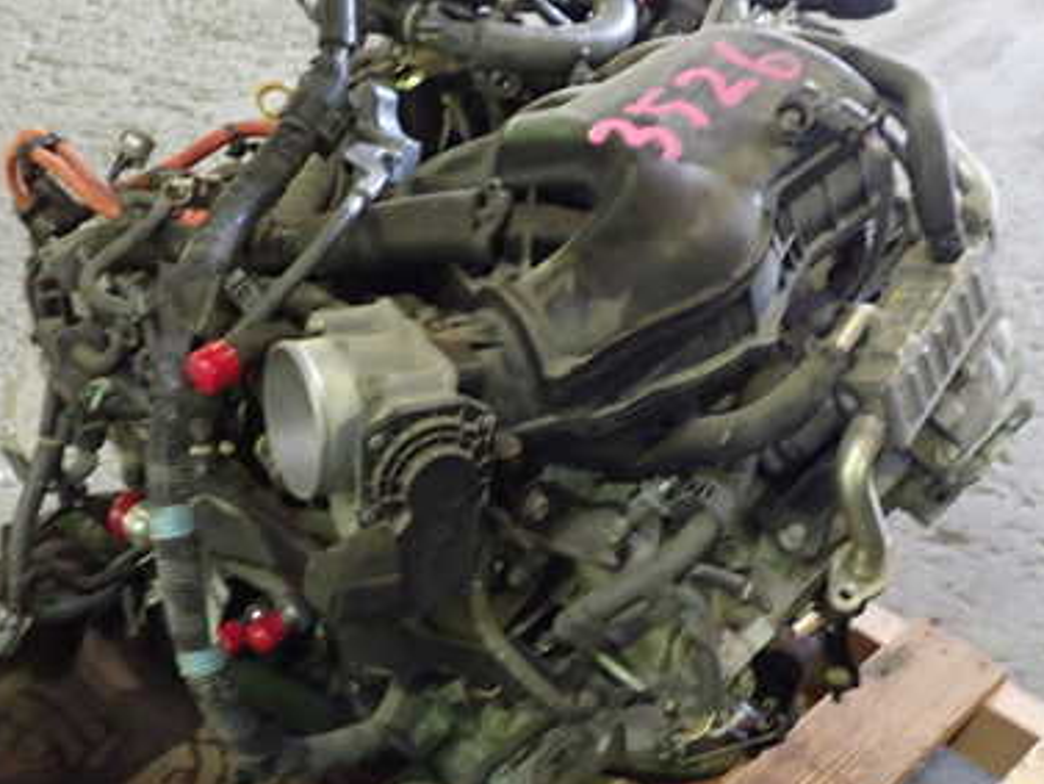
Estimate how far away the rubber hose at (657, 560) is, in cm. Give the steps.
Endpoints: (558, 641), (739, 500)
Actual size ≈ 14.5 cm
Size in pixels = sqrt((739 - 558)^2 + (641 - 500)^2) = 229 px
Focal length ≈ 1440 px
Depth = focal length * actual size / size in pixels = 1440 * 14.5 / 229 = 91.2 cm
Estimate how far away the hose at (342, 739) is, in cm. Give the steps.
Endpoints: (274, 773), (412, 700)
Actual size ≈ 9.6 cm
Size in pixels = sqrt((412 - 274)^2 + (773 - 700)^2) = 156 px
Depth = focal length * actual size / size in pixels = 1440 * 9.6 / 156 = 88.6 cm
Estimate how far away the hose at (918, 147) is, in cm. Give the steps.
Endpoints: (818, 30), (955, 260)
Actual size ≈ 19.3 cm
Size in pixels = sqrt((955 - 818)^2 + (260 - 30)^2) = 268 px
Depth = focal length * actual size / size in pixels = 1440 * 19.3 / 268 = 103.7 cm
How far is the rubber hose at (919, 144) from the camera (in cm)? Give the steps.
Endpoints: (820, 30), (956, 259)
Actual size ≈ 19.3 cm
Size in pixels = sqrt((956 - 820)^2 + (259 - 30)^2) = 266 px
Depth = focal length * actual size / size in pixels = 1440 * 19.3 / 266 = 104.5 cm
